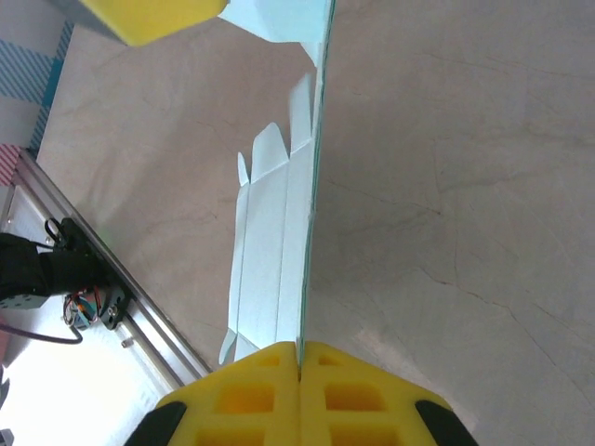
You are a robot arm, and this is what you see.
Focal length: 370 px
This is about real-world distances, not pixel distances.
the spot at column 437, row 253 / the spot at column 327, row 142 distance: 0.137 m
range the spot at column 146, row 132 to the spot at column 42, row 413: 0.538 m
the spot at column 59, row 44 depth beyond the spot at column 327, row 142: 0.291 m
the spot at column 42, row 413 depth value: 0.633 m
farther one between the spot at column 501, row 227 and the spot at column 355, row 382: the spot at column 501, row 227
